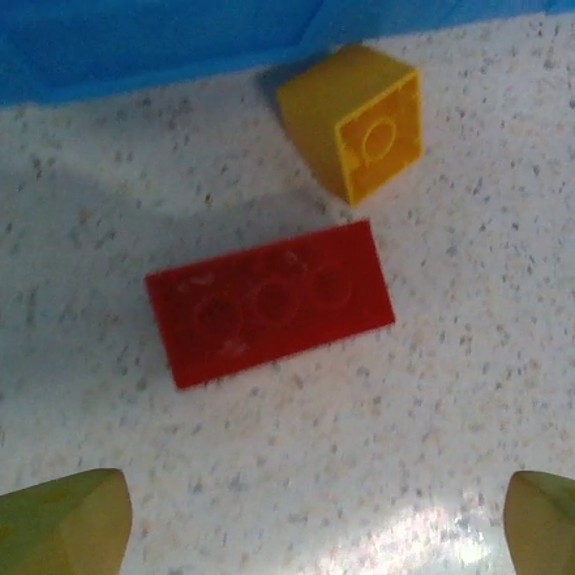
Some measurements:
> Trimming the image from the bottom edge upward, which of the red lego seen at (270,304) or the yellow lego seen at (356,120) stays visible longer?
The yellow lego.
> A graduated filter darkens the photo progressively toward its bottom edge. Which of the yellow lego seen at (356,120) or the red lego seen at (270,304) gets darkened more?
The red lego.
